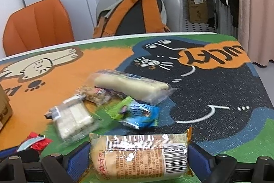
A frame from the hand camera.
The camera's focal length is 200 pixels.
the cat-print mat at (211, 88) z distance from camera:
11in
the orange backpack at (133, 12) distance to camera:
31in
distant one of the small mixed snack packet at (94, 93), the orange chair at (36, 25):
The orange chair
